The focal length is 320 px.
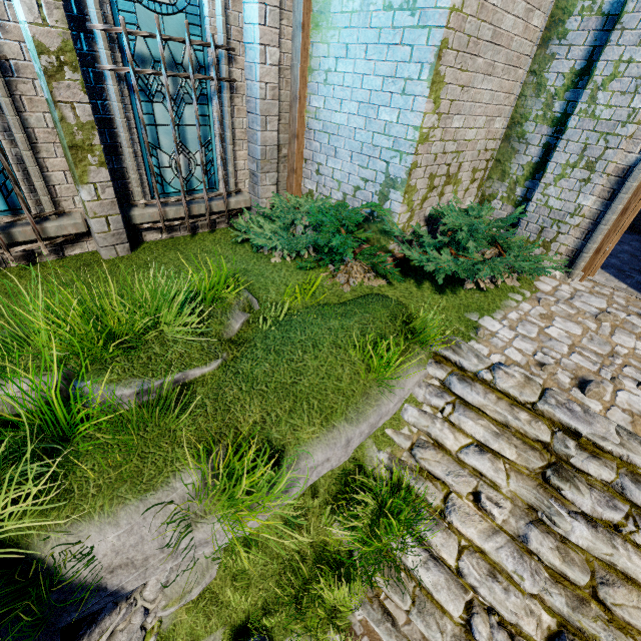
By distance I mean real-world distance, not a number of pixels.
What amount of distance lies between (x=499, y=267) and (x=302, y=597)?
5194 mm

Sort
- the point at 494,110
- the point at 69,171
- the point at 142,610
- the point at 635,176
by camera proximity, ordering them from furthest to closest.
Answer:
the point at 494,110, the point at 635,176, the point at 69,171, the point at 142,610

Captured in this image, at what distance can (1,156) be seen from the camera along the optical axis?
4.05 metres

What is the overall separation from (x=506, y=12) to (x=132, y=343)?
6986 millimetres

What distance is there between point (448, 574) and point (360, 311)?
346cm

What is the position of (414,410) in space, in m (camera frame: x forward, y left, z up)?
(4.68, -1.37, -1.31)

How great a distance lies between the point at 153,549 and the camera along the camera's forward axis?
8.75 ft

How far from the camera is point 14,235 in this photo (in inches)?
180

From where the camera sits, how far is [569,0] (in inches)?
209

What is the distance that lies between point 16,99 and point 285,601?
276 inches

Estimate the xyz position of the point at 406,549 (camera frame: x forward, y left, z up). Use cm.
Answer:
(376, -101, -269)

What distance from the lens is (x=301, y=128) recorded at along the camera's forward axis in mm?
6605

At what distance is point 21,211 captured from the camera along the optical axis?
4684 mm

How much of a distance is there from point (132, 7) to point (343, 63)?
316cm

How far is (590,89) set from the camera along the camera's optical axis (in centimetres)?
533

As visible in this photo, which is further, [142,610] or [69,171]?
[69,171]

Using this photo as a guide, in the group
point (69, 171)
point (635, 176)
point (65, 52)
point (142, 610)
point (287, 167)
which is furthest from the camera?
point (287, 167)

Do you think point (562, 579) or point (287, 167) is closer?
point (562, 579)

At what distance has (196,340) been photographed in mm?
3836

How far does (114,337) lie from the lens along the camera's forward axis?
11.4 feet

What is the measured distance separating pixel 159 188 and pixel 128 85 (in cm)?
149

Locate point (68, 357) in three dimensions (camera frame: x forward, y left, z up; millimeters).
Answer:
(3047, 2395, -348)
